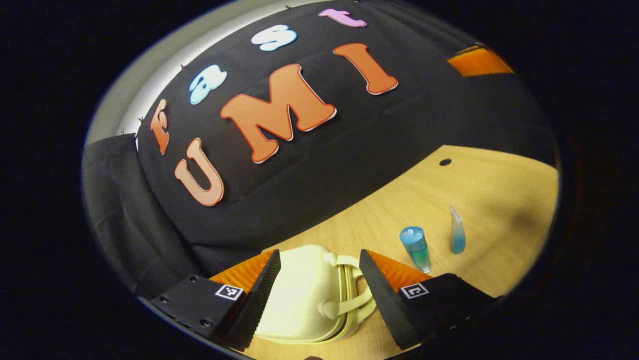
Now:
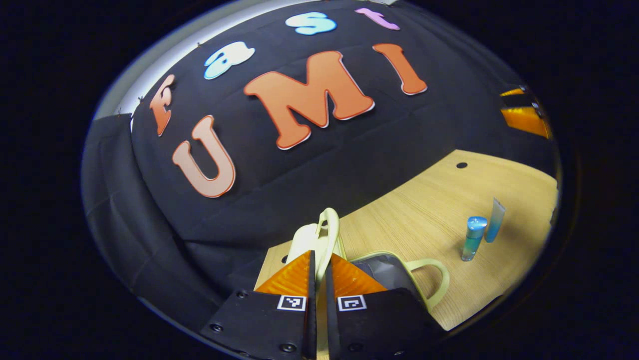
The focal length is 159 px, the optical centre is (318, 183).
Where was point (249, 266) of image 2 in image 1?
hidden
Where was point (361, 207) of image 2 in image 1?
[342, 210]
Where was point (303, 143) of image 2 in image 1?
[273, 156]
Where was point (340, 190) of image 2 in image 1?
[317, 196]
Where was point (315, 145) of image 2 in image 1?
[285, 156]
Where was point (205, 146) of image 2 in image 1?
[197, 163]
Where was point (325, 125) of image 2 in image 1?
[291, 138]
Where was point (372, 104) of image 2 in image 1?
[334, 111]
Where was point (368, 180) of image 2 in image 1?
[343, 185]
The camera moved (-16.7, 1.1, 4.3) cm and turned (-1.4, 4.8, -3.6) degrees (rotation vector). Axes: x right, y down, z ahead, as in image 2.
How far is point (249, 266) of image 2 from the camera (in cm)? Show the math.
In image 1: hidden, so can't triangulate
Depth by eye ~ 73.8 cm
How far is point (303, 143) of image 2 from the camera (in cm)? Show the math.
In image 1: (273, 156)
Lens distortion: too large to triangulate
Depth by eye ~ 56.6 cm
